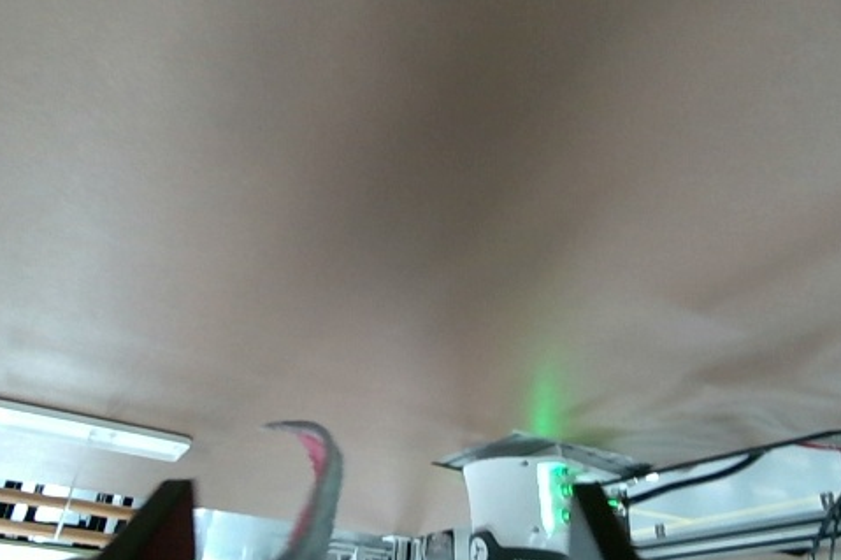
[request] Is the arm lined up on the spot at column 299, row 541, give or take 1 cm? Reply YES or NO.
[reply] NO
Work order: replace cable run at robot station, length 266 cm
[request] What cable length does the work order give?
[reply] 266 cm
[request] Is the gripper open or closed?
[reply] The gripper is open, with its two dark fingers apart.
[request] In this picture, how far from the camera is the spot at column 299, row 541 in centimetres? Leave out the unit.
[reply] 16.5
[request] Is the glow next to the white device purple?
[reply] No, the glow is green.
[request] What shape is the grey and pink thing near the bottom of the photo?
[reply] Curved, like a hook
